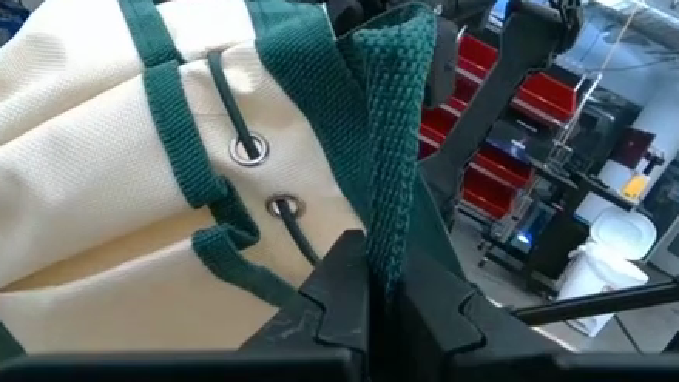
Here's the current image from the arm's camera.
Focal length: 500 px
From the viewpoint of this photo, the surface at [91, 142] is 13.5 centimeters away.
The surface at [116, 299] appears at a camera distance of 14.4 centimeters.
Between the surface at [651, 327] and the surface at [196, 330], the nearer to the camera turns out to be the surface at [196, 330].
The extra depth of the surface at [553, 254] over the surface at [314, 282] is 370.7 centimeters.
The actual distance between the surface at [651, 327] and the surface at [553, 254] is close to 91.0 centimeters.
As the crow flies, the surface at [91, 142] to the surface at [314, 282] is 8.9 centimeters.
